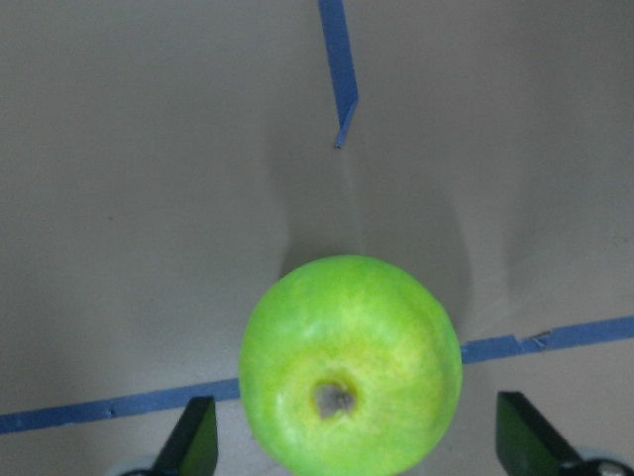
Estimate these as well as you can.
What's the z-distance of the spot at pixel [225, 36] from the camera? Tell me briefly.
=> In camera coordinates, the spot at pixel [225, 36] has a depth of 194 mm.
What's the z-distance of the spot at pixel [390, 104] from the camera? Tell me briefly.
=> In camera coordinates, the spot at pixel [390, 104] has a depth of 193 mm.
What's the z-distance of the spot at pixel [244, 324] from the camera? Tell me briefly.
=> In camera coordinates, the spot at pixel [244, 324] has a depth of 209 mm.
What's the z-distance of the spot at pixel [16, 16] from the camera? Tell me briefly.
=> In camera coordinates, the spot at pixel [16, 16] has a depth of 200 mm.
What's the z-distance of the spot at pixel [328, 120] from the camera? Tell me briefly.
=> In camera coordinates, the spot at pixel [328, 120] has a depth of 195 mm.
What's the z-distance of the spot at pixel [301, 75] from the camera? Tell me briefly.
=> In camera coordinates, the spot at pixel [301, 75] has a depth of 194 mm.
